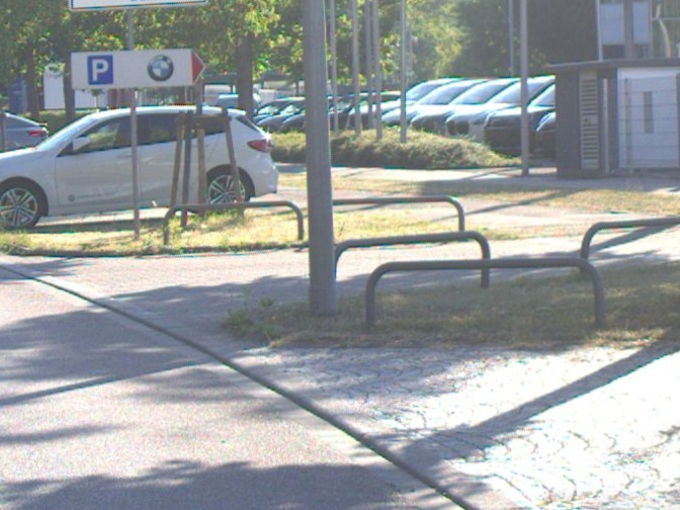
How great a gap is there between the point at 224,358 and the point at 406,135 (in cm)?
4785

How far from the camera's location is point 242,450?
15485 mm

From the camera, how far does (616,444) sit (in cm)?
1526

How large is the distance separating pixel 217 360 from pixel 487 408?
426 centimetres

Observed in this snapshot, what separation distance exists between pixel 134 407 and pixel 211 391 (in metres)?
1.12

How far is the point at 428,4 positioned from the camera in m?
67.5

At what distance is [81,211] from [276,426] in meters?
27.2

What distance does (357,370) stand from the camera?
65.0 feet

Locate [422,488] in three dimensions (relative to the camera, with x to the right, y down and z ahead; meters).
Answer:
(0.33, 0.92, 13.92)

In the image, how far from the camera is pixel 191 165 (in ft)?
144

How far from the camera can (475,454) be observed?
15121mm

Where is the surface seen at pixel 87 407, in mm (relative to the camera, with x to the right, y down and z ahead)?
(-1284, 769, 17638)

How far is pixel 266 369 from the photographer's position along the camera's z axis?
66.6 ft

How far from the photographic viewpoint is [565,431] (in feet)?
51.9

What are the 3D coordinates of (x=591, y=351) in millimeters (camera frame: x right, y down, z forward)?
(1445, 549, 20218)

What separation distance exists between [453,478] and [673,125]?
40.1 metres

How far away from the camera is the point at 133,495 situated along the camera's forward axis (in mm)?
13499

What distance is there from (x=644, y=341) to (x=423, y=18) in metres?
55.3
